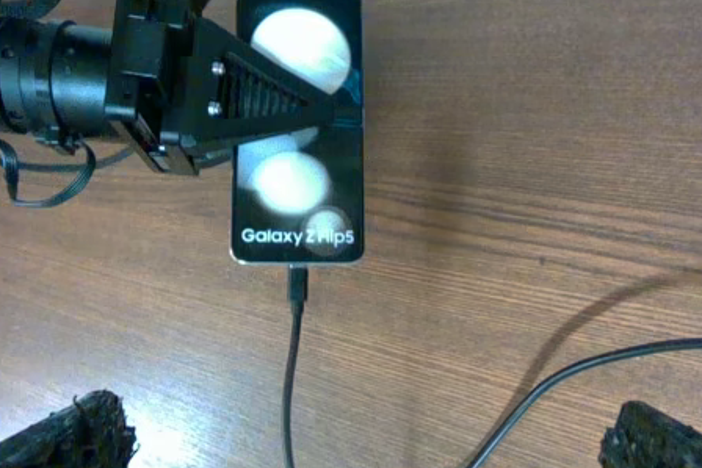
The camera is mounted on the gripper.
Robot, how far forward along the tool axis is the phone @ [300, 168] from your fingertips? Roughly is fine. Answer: 19 cm forward.
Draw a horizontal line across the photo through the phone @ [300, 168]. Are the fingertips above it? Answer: No.
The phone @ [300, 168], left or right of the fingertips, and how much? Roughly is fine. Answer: 4 cm to the left, approximately.
